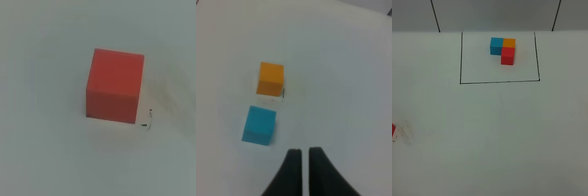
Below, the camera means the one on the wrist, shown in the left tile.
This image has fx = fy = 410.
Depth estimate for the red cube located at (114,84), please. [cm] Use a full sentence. The camera sees the red cube located at (114,84) at a depth of 32.2 centimetres.
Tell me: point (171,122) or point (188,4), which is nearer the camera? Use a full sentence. Of point (171,122) and point (188,4), the shallower in depth is point (171,122).
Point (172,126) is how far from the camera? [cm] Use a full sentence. The estimated depth of point (172,126) from the camera is 35.1 centimetres.
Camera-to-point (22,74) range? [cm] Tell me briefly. The z-distance from the camera to point (22,74) is 37.5 centimetres.
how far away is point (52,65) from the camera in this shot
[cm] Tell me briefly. Judging by eye, point (52,65) is 37.9 centimetres from the camera.
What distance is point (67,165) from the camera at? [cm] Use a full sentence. Relative to the camera, point (67,165) sits at a depth of 33.6 centimetres.
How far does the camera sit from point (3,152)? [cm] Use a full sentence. From where the picture was taken, point (3,152) is about 34.2 centimetres away.
